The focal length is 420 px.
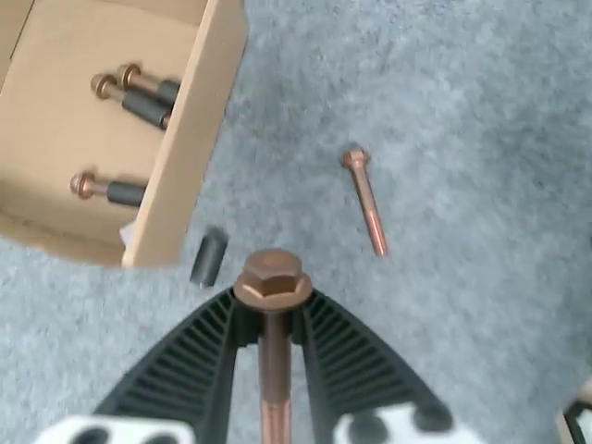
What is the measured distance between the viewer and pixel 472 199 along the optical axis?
0.289m

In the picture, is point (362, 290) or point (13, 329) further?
point (13, 329)

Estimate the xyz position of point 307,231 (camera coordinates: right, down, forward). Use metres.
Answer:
(0.009, 0.007, 0.298)

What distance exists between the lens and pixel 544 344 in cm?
27.4

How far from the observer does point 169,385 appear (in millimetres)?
85

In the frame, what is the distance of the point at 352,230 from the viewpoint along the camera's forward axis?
29.5cm

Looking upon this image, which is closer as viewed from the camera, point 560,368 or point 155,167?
point 155,167

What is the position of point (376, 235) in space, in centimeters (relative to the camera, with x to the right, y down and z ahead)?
(5.6, 0.9, 28.5)

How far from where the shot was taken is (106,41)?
1.080ft

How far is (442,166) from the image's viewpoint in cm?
29.3

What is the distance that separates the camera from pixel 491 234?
11.22 inches

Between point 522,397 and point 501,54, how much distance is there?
0.767ft

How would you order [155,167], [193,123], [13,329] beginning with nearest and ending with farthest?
1. [155,167]
2. [193,123]
3. [13,329]

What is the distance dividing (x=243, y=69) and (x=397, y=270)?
0.186 meters

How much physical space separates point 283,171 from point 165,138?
91 millimetres

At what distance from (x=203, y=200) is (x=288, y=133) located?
0.260ft

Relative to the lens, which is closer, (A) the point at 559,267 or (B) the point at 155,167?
(B) the point at 155,167

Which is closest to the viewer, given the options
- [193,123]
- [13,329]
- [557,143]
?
[193,123]

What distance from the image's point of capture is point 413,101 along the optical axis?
0.982 ft

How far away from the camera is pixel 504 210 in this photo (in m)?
0.286

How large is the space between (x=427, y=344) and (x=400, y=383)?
0.709 ft

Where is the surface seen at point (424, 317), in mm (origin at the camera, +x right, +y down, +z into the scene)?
(88, 65, 284)

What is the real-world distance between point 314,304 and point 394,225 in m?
0.193
